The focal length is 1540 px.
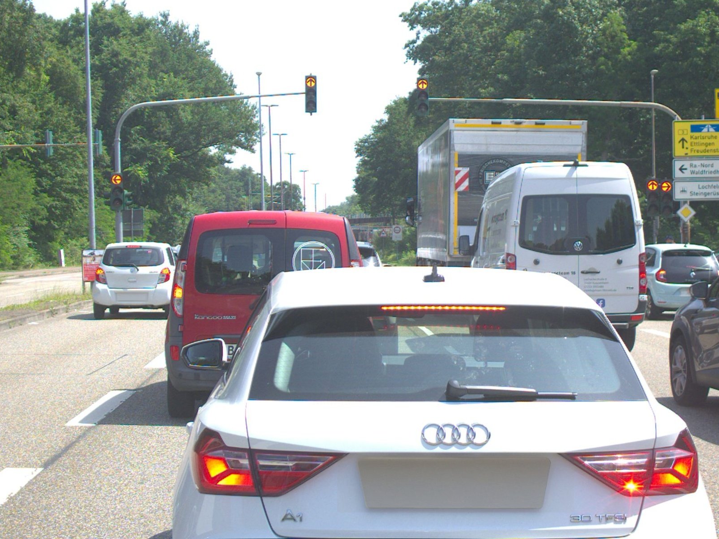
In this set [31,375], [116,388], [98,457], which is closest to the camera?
[98,457]

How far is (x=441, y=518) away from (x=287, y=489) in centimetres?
46

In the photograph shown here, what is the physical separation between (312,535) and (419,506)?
32 cm

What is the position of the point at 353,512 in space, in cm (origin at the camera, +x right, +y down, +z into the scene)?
(-2, 70, 445)

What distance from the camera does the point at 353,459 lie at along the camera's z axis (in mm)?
4457

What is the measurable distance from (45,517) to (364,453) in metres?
4.43

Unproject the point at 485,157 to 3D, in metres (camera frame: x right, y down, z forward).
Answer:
(2.36, -2.09, 28.88)

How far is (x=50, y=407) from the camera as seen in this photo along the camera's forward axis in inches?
556

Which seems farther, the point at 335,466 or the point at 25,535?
the point at 25,535

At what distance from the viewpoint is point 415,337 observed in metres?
4.57

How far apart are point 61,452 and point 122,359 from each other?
29.1 feet

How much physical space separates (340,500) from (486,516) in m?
0.43

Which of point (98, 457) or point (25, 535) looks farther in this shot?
point (98, 457)

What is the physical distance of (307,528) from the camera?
448 centimetres

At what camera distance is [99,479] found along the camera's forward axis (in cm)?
984

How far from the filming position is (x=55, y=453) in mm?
11005

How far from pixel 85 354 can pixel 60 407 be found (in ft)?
21.7

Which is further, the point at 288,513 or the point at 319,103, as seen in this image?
the point at 319,103

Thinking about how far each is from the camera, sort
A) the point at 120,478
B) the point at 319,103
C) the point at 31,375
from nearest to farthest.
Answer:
the point at 120,478 < the point at 31,375 < the point at 319,103

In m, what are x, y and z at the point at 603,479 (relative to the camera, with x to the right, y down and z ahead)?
(0.72, 0.62, 4.56)

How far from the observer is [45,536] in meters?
7.94

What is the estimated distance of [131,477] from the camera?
9.82 meters

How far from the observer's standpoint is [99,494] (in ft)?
30.3
